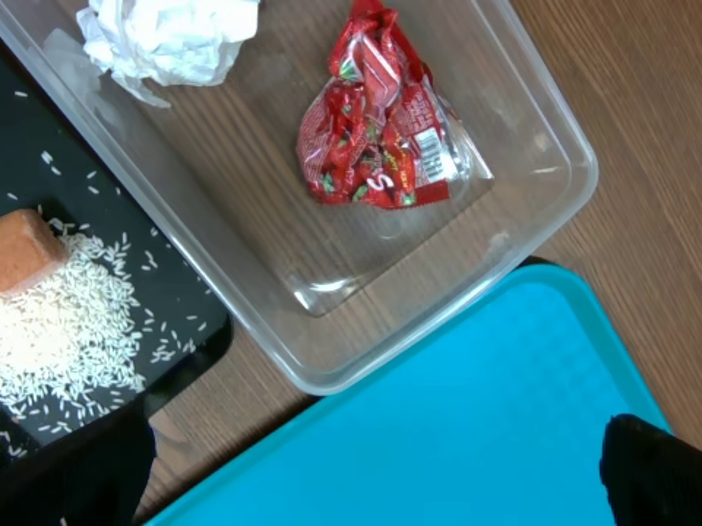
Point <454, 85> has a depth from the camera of 31 cm.
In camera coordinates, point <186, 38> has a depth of 22 cm.
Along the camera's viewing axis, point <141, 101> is 29 cm out.
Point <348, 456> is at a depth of 33 cm.
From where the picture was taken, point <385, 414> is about 33 cm away.
